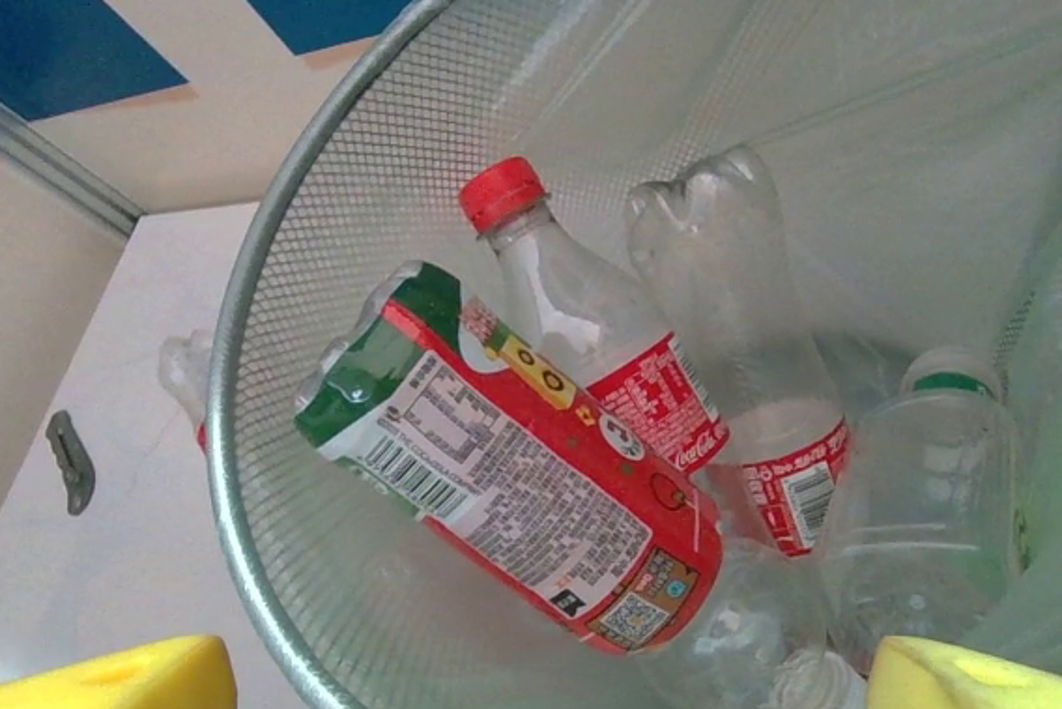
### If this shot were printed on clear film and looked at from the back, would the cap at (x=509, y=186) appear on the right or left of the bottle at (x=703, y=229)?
right

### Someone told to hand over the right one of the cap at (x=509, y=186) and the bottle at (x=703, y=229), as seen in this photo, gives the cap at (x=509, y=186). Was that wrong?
yes

